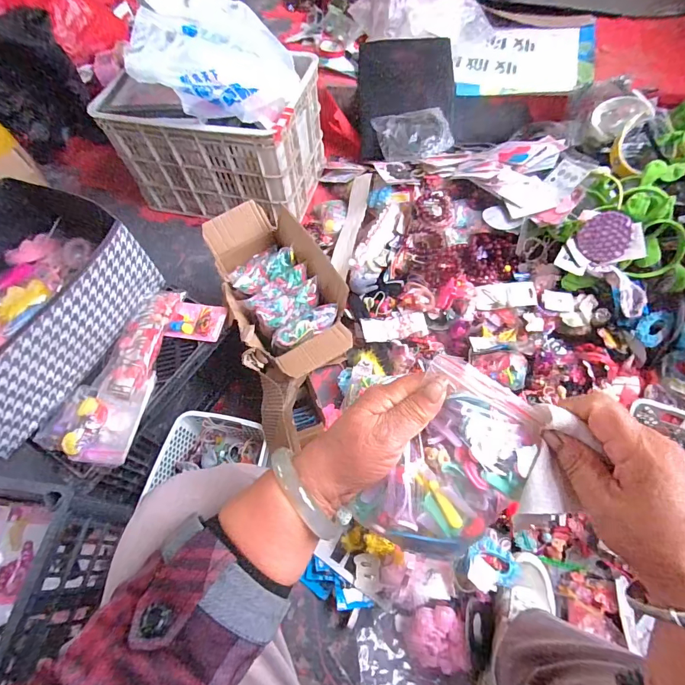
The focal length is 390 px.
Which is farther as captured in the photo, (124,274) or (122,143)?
(122,143)

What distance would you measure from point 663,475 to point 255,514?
0.800 ft

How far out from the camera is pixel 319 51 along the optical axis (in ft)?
4.210

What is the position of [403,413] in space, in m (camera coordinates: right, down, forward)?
(0.042, 0.048, 0.269)

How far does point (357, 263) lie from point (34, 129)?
102.5 centimetres

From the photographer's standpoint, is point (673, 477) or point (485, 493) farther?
point (485, 493)

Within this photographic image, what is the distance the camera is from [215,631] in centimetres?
24.3

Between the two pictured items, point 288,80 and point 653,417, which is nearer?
point 653,417

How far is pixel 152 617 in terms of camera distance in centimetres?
23.8

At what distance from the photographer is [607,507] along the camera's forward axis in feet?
0.755

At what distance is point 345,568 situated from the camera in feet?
2.278

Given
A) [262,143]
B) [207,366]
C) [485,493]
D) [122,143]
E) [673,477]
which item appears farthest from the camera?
[122,143]

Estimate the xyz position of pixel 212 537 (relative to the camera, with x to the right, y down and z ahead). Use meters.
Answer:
(-0.086, 0.128, 0.258)

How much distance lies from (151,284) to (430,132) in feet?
2.845

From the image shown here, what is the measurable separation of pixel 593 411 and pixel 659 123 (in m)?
1.046

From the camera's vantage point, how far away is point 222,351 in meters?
0.791

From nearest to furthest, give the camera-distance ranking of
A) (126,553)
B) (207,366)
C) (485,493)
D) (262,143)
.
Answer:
1. (485,493)
2. (126,553)
3. (207,366)
4. (262,143)

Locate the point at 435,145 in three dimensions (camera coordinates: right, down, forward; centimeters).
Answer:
(26.1, -55.6, 110.8)

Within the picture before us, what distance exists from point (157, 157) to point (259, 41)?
379 millimetres

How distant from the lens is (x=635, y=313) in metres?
0.842

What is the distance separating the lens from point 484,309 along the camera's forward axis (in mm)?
910

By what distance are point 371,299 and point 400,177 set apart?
0.351 metres

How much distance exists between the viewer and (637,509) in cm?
22.0
